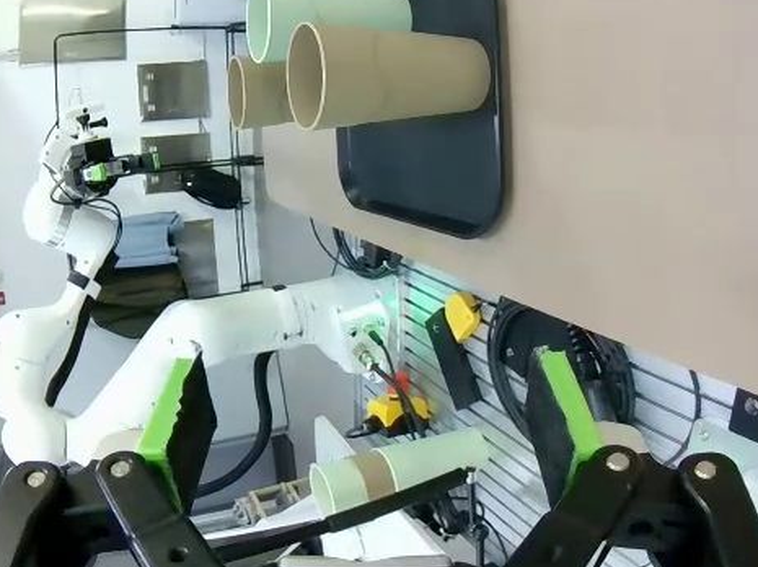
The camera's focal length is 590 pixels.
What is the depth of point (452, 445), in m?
0.780
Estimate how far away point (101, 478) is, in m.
0.093
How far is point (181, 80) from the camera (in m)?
4.151
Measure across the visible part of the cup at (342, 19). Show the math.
Actual size: about 17.2 cm
Endpoints: (246, 19), (411, 19)
Apparent size = 411 - 246 = 165 px
